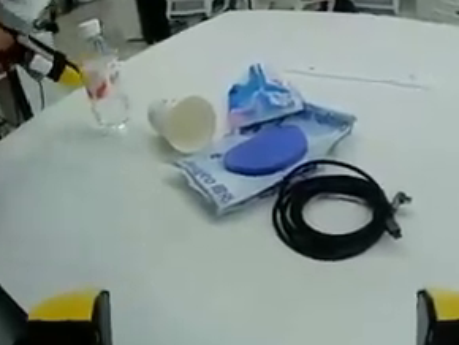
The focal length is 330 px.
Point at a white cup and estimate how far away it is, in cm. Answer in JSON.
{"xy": [187, 119], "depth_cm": 40.5}
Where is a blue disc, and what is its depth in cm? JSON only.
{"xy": [273, 149], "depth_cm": 39.0}
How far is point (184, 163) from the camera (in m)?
0.374
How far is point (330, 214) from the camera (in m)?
0.313
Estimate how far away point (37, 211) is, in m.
0.345
